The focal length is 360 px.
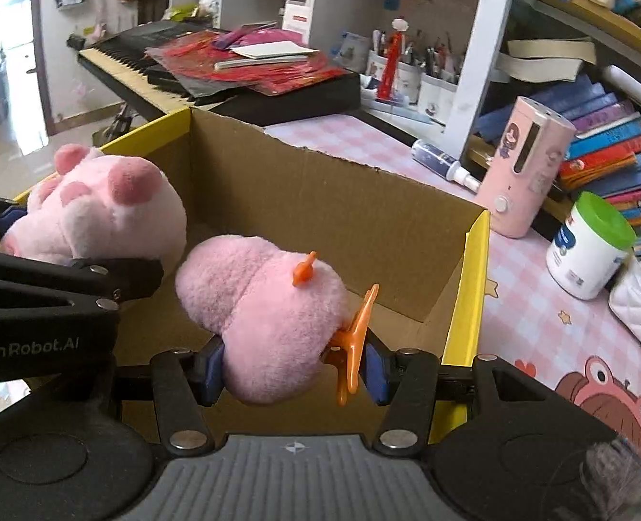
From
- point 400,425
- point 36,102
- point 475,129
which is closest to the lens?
point 400,425

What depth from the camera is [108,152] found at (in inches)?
7.79

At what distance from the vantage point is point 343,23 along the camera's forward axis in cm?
70.6

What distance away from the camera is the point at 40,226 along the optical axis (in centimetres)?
11.2

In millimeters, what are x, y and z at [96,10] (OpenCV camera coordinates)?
(-1418, -1623, 1551)

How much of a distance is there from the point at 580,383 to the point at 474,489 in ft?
1.090

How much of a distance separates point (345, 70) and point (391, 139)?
6.43 inches

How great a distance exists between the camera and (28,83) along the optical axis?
164.2 centimetres

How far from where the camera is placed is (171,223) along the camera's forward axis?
14.6 cm

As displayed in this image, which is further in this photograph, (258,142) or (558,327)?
(558,327)

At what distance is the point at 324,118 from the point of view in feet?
1.916

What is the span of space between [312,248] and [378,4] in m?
0.795

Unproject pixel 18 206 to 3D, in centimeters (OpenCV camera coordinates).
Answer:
(-14.7, -2.6, 12.8)

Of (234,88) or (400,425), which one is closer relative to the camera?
(400,425)

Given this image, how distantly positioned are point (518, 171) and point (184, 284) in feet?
1.255

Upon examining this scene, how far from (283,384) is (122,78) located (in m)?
0.790

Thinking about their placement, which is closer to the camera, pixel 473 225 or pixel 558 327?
pixel 473 225

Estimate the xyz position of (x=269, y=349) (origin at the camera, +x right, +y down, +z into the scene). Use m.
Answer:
(-0.016, 0.028, 0.110)

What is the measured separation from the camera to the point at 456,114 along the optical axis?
475mm

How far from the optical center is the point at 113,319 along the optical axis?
9.0 centimetres

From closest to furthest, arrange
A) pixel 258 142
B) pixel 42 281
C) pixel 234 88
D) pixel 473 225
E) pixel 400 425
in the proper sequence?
pixel 400 425 < pixel 42 281 < pixel 473 225 < pixel 258 142 < pixel 234 88

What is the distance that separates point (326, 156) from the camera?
0.239 m

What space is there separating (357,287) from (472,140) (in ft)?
1.200
